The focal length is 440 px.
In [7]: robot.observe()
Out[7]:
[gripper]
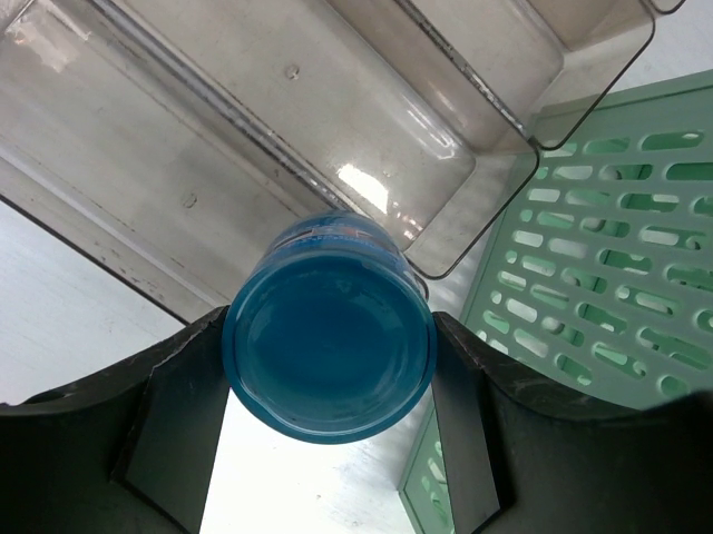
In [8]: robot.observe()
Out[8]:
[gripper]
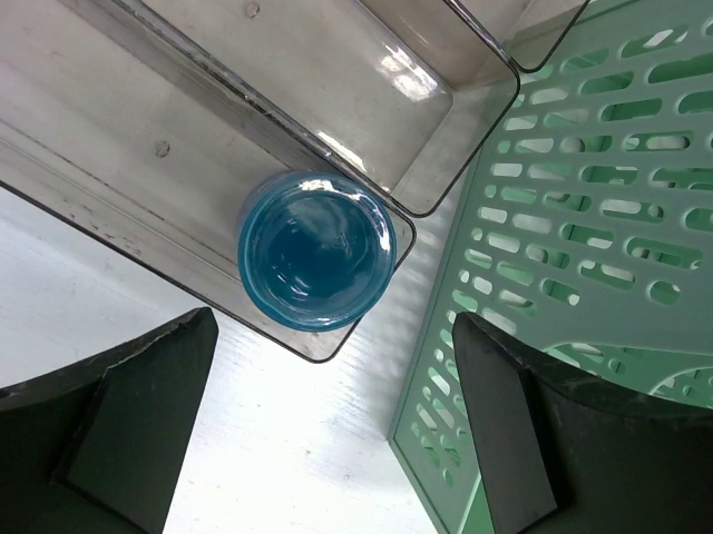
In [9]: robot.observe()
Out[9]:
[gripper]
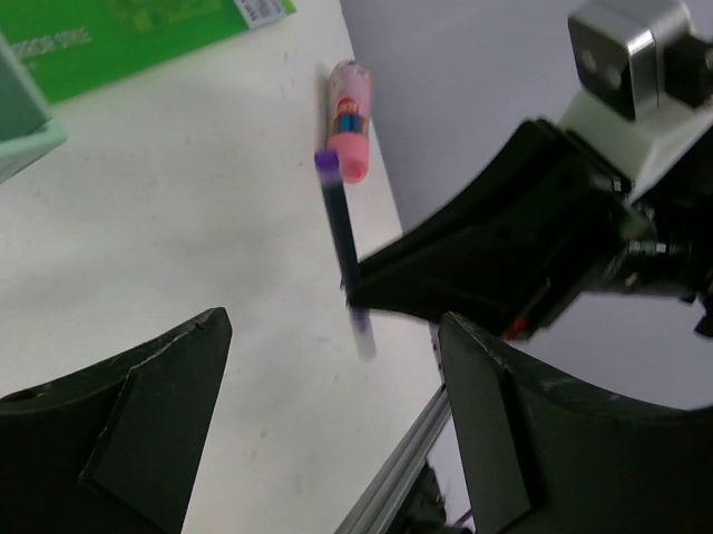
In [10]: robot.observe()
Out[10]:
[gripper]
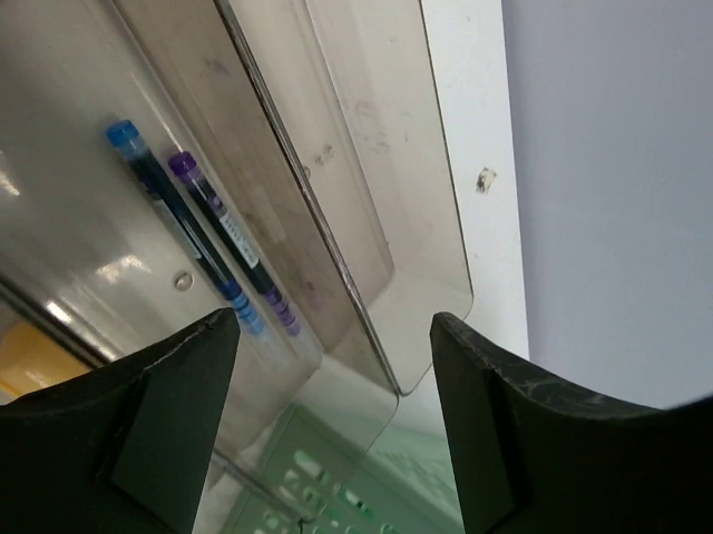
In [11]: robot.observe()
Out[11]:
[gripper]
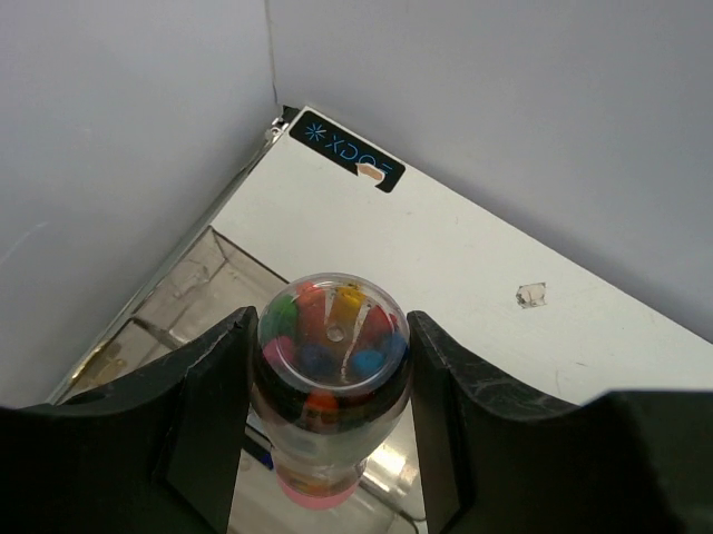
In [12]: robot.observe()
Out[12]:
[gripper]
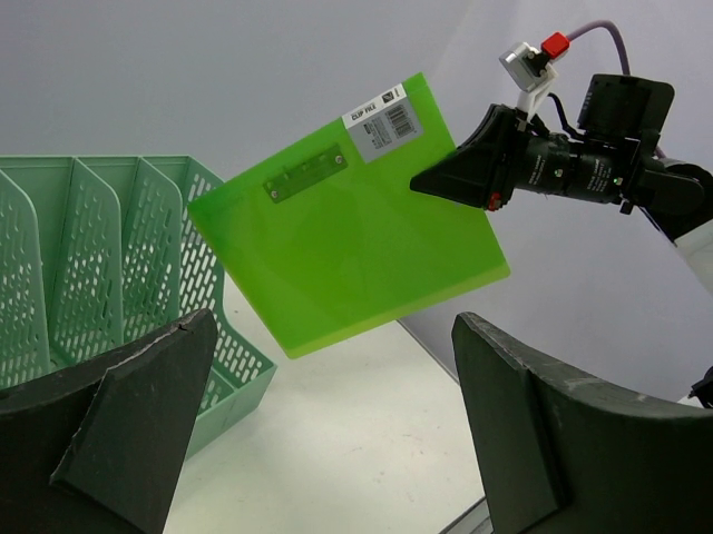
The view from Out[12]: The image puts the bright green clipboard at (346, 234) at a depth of fifty centimetres.
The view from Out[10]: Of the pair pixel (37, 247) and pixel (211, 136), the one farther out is pixel (211, 136).
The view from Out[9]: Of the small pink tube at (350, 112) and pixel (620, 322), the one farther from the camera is pixel (620, 322).
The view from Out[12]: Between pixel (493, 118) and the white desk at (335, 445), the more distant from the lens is the white desk at (335, 445).
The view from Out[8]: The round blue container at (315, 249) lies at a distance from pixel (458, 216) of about twelve centimetres.
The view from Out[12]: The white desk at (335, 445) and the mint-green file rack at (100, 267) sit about forty-one centimetres from each other.
